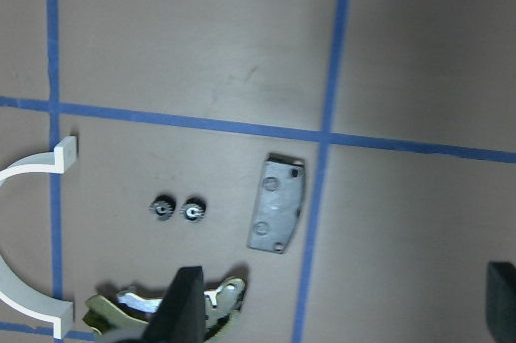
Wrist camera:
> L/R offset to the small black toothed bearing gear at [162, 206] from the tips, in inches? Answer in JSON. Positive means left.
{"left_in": 5.7}
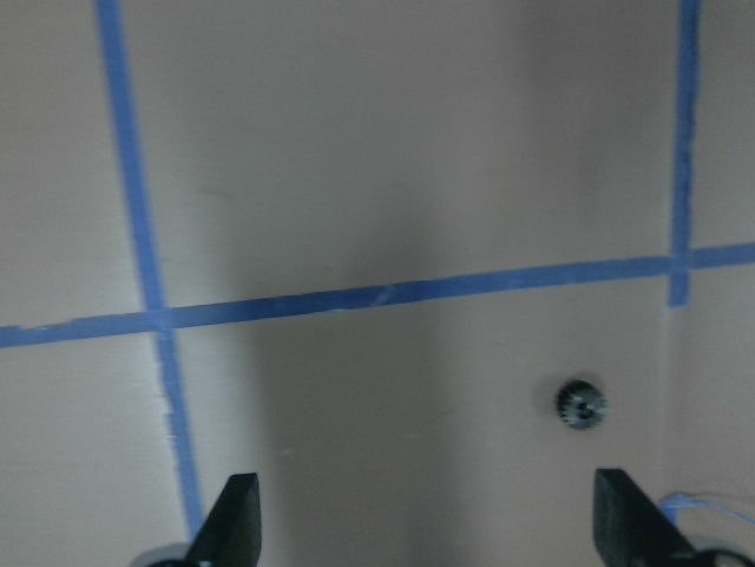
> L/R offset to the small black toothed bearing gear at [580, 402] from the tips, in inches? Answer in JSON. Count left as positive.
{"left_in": -3.3}
